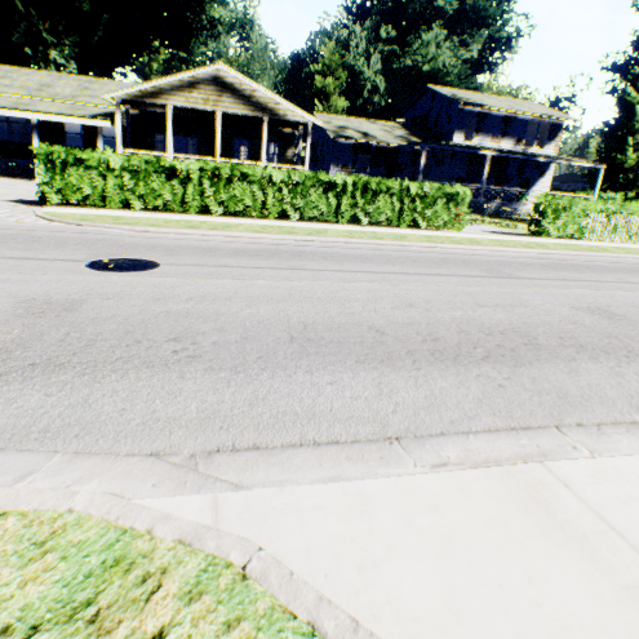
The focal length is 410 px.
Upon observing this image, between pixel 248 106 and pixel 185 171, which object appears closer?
pixel 185 171

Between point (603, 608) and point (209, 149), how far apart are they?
27.6m

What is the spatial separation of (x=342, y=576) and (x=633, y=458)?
2381 mm

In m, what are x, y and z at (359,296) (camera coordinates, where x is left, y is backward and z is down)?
(-0.62, -6.41, -0.38)

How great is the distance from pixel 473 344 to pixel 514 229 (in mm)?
18676

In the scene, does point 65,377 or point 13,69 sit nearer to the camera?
point 65,377

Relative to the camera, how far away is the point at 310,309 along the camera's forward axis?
5590mm

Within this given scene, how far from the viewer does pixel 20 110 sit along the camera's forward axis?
19258mm

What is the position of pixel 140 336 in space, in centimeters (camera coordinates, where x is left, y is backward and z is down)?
(183, -425, 16)

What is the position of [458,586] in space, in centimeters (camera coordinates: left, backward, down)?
(-63, -196, 119)

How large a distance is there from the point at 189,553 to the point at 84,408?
1.58 metres

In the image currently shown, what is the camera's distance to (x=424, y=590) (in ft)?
6.32

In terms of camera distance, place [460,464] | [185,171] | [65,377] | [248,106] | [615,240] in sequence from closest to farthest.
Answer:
[460,464] → [65,377] → [185,171] → [615,240] → [248,106]

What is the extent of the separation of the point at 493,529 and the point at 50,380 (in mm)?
3282

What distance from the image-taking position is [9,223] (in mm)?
9379

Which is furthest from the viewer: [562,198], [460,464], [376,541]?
[562,198]

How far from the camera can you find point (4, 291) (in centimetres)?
516

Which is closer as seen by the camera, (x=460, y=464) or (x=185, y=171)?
(x=460, y=464)

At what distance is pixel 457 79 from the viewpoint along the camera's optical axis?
41957 mm

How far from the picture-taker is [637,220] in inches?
696

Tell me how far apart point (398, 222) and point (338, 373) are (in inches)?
485

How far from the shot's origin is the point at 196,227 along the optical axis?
10884 millimetres

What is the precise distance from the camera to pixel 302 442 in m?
2.87
